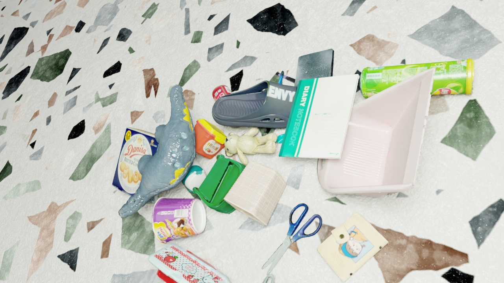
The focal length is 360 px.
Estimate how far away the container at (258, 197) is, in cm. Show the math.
Edges: (270, 168), (244, 214)
Physical span parallel to the image plane: about 12.0 cm
Span in pixels = sqrt((270 - 244)^2 + (214 - 168)^2) = 53 px
Depth = focal length * physical span / span in pixels = 360 * 12.0 / 53 = 81.5 cm
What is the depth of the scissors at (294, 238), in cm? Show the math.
Edges: (261, 268), (320, 216)
Physical span parallel to the image plane: about 16.9 cm
Span in pixels = sqrt((320 - 261)^2 + (268 - 216)^2) = 79 px
Depth = focal length * physical span / span in pixels = 360 * 16.9 / 79 = 77.0 cm
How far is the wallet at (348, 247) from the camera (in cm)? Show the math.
Edges: (329, 265), (372, 226)
Physical span parallel to the image plane: about 11.6 cm
Span in pixels = sqrt((372 - 329)^2 + (265 - 226)^2) = 58 px
Depth = focal length * physical span / span in pixels = 360 * 11.6 / 58 = 72.0 cm
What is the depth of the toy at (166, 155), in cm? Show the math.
Edges: (181, 86), (122, 217)
Physical span parallel to the image plane: about 35.4 cm
Span in pixels = sqrt((181 - 122)^2 + (217 - 86)^2) = 144 px
Depth = focal length * physical span / span in pixels = 360 * 35.4 / 144 = 88.5 cm
